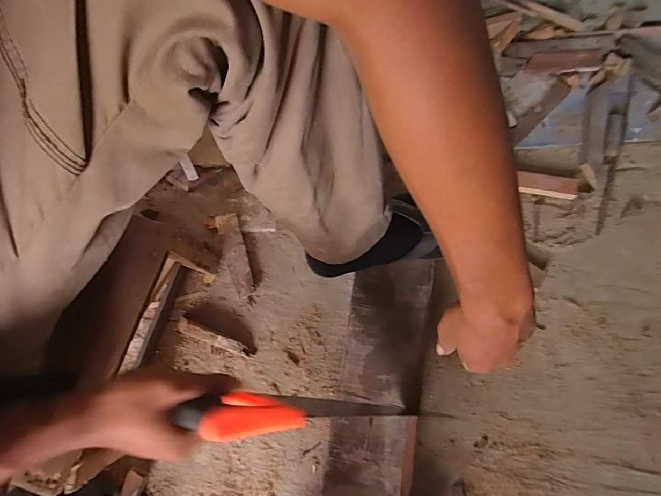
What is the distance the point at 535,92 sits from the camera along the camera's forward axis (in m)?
0.739

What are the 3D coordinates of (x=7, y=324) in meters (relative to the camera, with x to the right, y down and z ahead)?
(-0.259, 0.061, 0.305)

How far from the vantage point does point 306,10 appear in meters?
0.164

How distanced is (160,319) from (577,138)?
0.834m

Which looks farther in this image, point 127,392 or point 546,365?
point 546,365

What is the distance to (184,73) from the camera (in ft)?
0.638

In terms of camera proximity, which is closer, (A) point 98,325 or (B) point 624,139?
(A) point 98,325

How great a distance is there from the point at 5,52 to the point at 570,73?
0.866 meters

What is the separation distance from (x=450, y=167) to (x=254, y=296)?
0.514 metres

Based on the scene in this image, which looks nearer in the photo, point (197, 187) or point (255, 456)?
point (255, 456)

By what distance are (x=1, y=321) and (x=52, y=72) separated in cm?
22.5

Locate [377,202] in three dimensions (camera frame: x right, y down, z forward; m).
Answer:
(0.051, -0.050, 0.416)

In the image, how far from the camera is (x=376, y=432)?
1.739 ft

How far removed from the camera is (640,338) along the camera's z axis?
2.100ft

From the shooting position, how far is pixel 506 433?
609 mm

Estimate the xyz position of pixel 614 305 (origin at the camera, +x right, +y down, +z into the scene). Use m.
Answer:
(0.488, 0.098, 0.655)

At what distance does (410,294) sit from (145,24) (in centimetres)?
47.7

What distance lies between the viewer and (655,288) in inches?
25.96

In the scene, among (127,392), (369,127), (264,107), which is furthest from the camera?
(369,127)

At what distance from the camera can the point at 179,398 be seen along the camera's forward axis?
0.302 metres

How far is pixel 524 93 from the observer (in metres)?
0.736

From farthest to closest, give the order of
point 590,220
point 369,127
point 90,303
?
point 590,220 > point 90,303 > point 369,127

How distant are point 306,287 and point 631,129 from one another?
683 mm
